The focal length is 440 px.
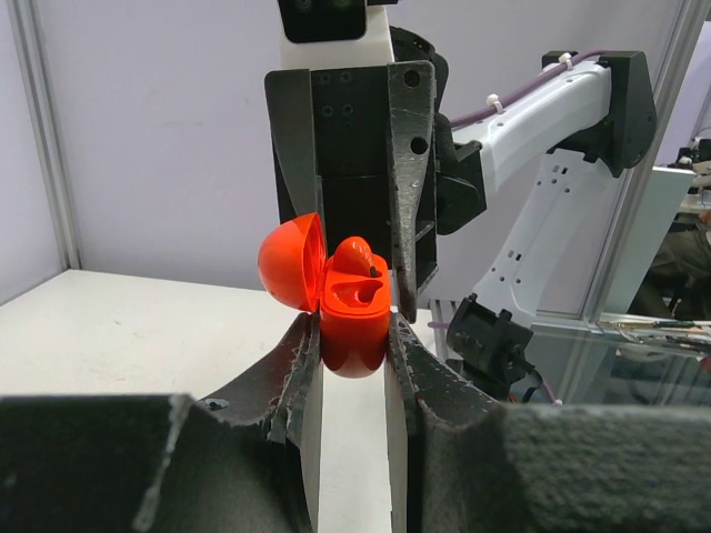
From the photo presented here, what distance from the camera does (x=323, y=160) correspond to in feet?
0.703

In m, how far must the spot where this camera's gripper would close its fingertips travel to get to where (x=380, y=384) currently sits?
0.460

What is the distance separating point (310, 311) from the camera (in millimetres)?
126

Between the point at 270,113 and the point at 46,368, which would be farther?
the point at 46,368

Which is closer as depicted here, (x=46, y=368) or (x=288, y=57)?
(x=288, y=57)

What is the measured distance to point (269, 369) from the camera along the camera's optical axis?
0.094 meters

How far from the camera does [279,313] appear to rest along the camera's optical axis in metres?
0.741

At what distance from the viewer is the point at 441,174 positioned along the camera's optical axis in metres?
0.313

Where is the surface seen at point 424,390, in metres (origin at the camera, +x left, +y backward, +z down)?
(-0.013, -0.082, 0.022)

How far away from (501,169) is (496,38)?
16.05 inches

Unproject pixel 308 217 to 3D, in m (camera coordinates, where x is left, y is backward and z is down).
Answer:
(0.015, -0.135, -0.017)

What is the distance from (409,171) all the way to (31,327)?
27.57 inches

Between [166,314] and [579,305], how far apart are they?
734mm

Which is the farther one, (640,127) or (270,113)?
(640,127)

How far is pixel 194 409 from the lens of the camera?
0.123 ft

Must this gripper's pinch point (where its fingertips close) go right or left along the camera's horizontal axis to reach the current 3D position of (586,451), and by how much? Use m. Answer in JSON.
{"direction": "right", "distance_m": 0.017}

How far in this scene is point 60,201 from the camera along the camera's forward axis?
0.819m

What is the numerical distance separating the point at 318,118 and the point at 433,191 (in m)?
0.066

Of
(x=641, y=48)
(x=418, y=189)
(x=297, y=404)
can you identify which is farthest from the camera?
(x=641, y=48)

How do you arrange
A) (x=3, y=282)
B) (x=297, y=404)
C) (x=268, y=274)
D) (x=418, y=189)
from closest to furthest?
(x=297, y=404) < (x=268, y=274) < (x=418, y=189) < (x=3, y=282)

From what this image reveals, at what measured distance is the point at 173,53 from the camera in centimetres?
71.5

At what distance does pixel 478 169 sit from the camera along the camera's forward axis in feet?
1.115

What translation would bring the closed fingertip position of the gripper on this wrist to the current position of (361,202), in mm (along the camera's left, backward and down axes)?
(-3, -71, -52)

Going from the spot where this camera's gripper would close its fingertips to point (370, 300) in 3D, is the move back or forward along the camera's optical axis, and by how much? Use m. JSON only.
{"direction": "back", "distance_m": 0.020}

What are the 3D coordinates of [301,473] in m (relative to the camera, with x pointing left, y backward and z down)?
(0.009, -0.076, 0.035)

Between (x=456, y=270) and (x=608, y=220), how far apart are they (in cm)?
27.1

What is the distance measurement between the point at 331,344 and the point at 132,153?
809mm
